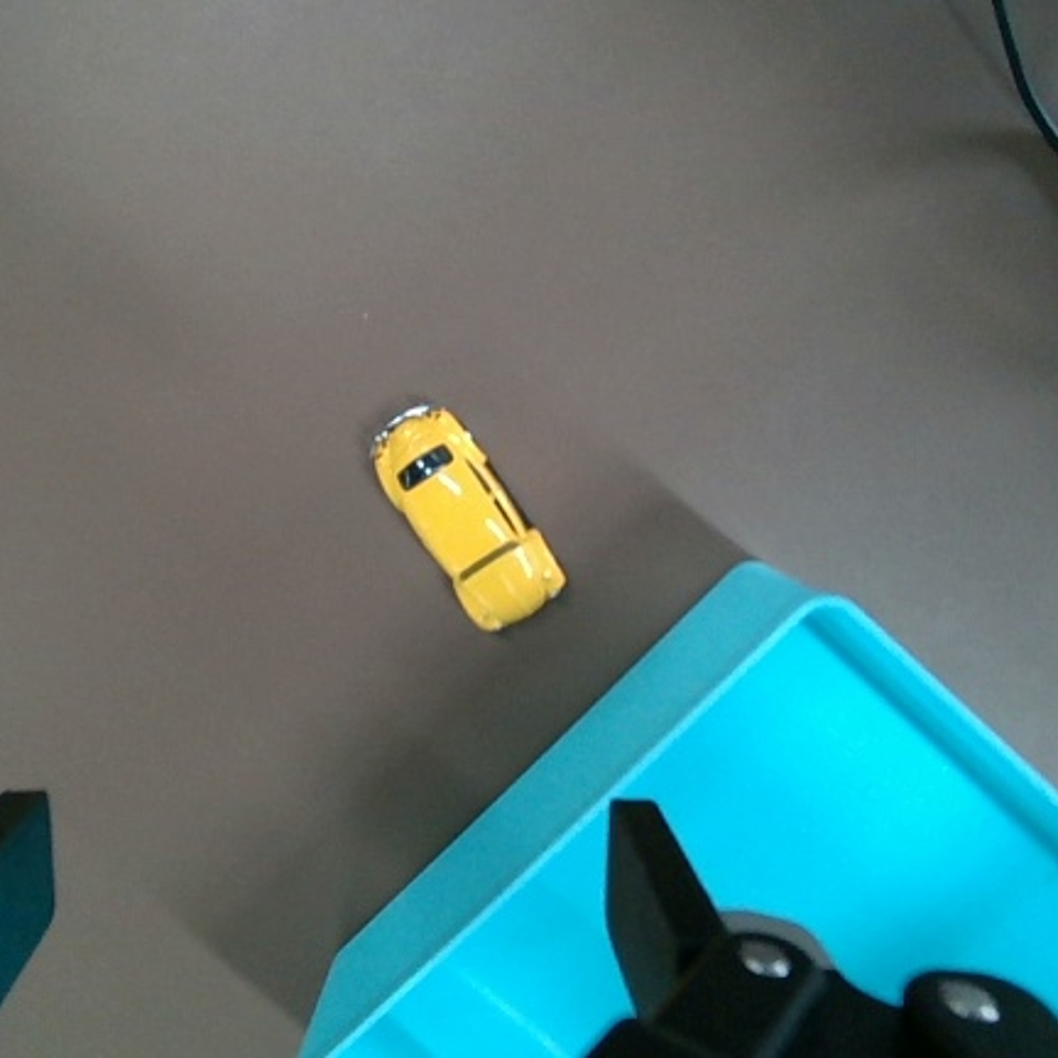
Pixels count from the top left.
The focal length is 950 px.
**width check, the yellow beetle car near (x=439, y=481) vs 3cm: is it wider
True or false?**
True

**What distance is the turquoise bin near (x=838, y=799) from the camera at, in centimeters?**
45.3cm

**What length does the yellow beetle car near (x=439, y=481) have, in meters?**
0.110m

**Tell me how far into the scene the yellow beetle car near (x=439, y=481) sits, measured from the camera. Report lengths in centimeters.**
41.7cm

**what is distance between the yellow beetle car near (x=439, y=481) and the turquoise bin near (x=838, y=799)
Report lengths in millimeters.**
250mm

